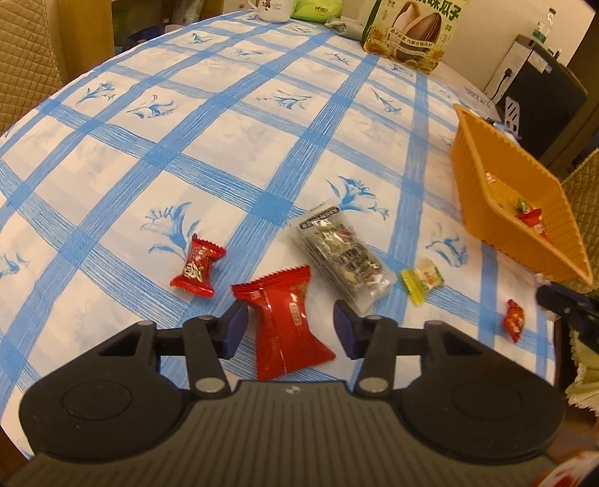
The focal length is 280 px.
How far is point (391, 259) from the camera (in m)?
0.233
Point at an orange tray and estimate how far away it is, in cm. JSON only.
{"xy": [504, 161], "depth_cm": 34.3}
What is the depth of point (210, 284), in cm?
17.9
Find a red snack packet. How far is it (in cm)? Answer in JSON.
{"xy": [285, 344], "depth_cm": 15.0}
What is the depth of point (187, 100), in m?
0.291
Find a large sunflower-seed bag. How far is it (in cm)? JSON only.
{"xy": [412, 33], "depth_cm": 45.9}
